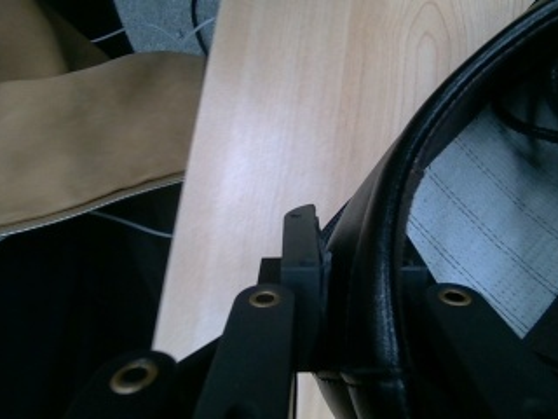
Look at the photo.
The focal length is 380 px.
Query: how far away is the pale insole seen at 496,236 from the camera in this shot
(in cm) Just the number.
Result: 18.6
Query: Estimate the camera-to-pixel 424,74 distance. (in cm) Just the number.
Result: 21.0
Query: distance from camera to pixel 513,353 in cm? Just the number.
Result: 5.4
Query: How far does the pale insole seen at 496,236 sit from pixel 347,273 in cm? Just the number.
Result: 14.5
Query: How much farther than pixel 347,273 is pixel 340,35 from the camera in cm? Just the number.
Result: 14.7
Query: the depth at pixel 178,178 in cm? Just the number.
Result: 24.0
